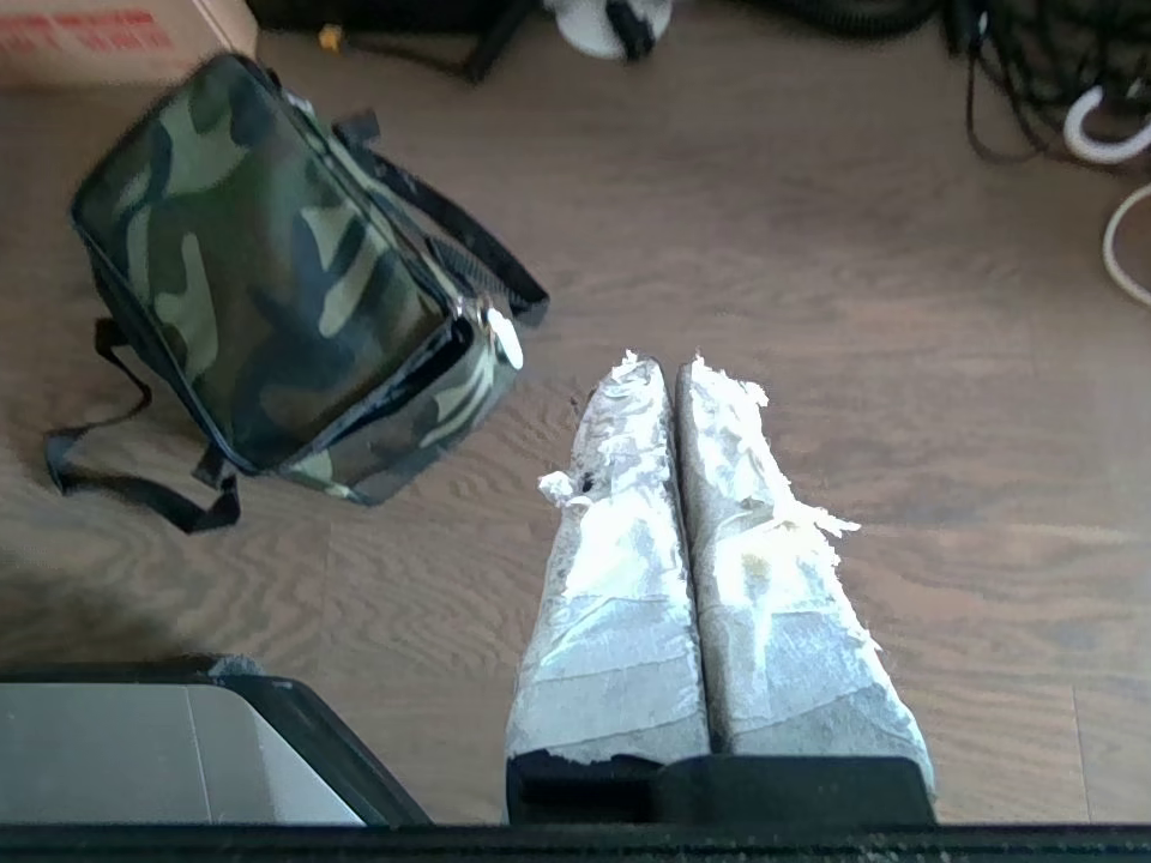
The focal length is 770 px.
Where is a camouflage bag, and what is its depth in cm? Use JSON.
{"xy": [297, 303], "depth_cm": 53.7}
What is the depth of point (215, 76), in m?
0.587
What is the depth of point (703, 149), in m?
0.750
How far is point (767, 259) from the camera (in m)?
0.716
